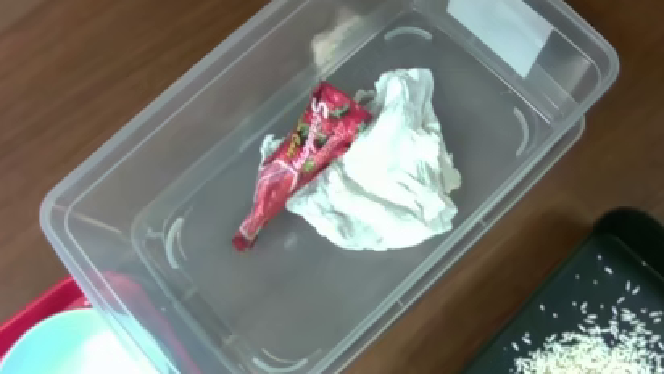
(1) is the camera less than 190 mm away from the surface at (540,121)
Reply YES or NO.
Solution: NO
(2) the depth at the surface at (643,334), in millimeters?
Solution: Estimated at 344 mm.
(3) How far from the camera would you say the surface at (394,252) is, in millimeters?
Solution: Roughly 385 mm from the viewpoint.
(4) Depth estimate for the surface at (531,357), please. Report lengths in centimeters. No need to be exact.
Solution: 35 cm from the camera.
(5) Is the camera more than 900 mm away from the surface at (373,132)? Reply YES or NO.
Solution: NO
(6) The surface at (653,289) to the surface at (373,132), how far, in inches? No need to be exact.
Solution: 9 in
